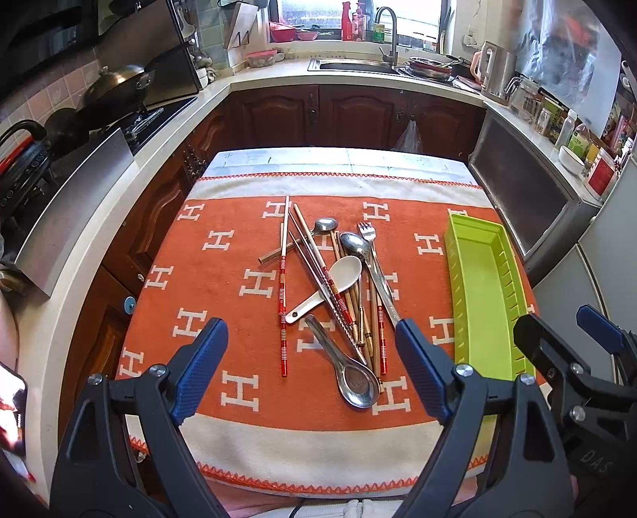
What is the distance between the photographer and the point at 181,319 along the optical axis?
0.991 ft

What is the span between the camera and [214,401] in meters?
0.235

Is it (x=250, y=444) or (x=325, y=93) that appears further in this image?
(x=325, y=93)

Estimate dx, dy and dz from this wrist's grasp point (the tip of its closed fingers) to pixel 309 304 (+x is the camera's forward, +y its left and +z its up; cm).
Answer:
(18.0, 0.3, -3.5)

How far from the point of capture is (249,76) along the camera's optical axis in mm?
807

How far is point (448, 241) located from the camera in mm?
353

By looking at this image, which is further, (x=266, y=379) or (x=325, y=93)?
(x=325, y=93)

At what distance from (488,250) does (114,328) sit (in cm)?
70.9

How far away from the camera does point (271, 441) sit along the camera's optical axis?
20.9 centimetres

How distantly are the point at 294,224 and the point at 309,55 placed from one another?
4.118 feet

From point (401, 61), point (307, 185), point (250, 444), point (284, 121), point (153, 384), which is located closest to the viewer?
point (153, 384)

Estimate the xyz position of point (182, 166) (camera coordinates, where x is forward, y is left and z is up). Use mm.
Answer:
(571, 351, 229)

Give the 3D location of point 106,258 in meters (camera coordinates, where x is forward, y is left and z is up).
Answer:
(0.321, 0.366, -0.014)

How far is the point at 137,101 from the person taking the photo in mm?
491

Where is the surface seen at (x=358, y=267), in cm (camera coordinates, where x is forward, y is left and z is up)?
(31.9, -6.2, -2.2)

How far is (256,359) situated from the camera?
10.73 inches

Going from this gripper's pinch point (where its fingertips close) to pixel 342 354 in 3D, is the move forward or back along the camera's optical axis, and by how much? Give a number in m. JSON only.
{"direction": "forward", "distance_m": 0.136}

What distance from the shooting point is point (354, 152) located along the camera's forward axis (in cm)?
55.4

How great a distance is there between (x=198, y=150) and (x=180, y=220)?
35.1 cm

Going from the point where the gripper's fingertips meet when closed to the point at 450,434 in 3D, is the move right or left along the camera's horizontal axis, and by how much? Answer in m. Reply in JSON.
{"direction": "right", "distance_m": 0.038}

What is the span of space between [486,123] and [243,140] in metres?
1.089

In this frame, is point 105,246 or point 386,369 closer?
point 386,369

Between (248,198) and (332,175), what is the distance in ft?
0.581

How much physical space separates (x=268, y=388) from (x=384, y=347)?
14.7 cm

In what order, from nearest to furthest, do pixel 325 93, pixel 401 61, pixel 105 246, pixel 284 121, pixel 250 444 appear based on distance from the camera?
pixel 250 444
pixel 105 246
pixel 325 93
pixel 284 121
pixel 401 61

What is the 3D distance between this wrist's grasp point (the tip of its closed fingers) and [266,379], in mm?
180

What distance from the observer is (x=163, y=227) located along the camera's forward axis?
515 mm
